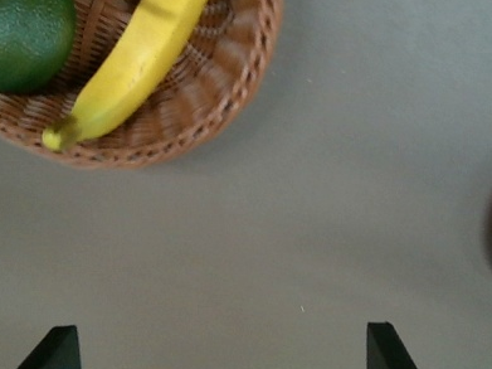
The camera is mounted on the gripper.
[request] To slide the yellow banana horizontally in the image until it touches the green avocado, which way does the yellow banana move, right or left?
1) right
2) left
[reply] 2)
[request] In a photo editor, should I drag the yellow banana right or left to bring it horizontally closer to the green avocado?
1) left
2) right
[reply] 1)
